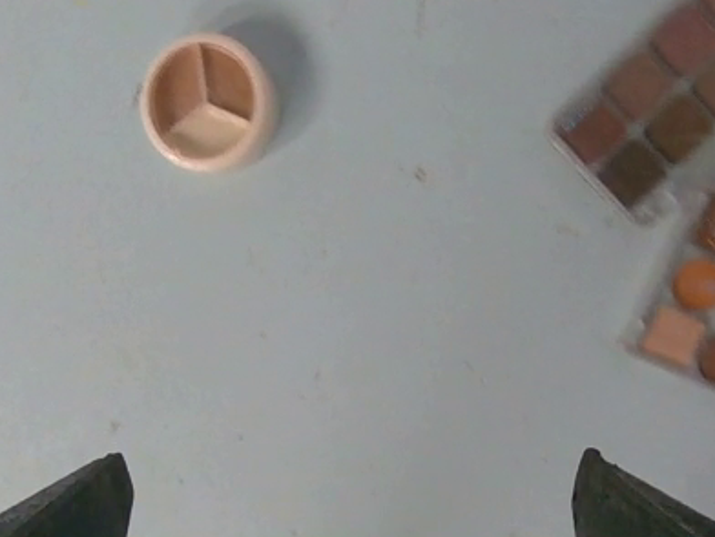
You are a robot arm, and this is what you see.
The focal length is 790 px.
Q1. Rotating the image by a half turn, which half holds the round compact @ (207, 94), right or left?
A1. Right

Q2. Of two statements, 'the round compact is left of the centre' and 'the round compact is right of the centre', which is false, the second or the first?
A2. The second

